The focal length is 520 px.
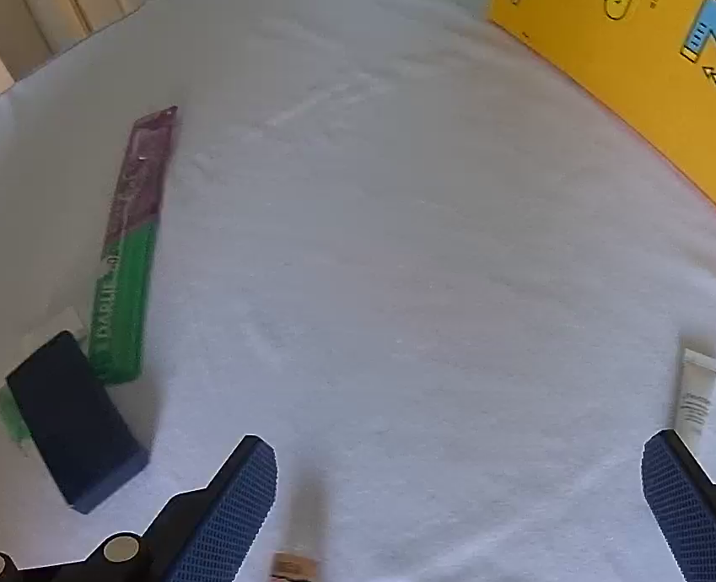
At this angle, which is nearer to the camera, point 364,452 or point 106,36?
point 364,452

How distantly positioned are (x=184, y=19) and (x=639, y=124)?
18.54 inches

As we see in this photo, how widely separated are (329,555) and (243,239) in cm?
17.9

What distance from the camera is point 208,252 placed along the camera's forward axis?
0.30m

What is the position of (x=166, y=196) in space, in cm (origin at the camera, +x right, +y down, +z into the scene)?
(-13.3, -6.4, 33.8)

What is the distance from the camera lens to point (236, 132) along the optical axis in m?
0.36

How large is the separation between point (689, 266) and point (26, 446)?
390 mm

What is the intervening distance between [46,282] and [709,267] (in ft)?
1.37

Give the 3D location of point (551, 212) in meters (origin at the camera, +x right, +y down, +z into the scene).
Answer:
(0.103, -0.043, 0.268)

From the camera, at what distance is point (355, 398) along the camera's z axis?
0.23 meters

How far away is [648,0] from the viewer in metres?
0.24

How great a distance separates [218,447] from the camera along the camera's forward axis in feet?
0.77

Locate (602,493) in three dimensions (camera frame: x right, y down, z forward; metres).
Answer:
(0.099, 0.085, 0.188)

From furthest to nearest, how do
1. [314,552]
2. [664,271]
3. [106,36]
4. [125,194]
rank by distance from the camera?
[106,36] > [125,194] > [664,271] > [314,552]

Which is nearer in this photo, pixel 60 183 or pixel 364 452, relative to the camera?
pixel 364 452

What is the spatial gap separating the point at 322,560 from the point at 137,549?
14.4 centimetres

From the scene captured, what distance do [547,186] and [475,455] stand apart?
0.16 metres

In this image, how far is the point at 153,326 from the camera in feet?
0.92

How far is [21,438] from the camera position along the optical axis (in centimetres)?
26.0

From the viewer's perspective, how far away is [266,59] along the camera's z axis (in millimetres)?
406

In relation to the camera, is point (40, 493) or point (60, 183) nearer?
point (40, 493)

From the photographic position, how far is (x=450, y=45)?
369mm

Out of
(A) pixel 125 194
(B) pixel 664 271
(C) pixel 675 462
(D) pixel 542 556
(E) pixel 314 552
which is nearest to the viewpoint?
(C) pixel 675 462
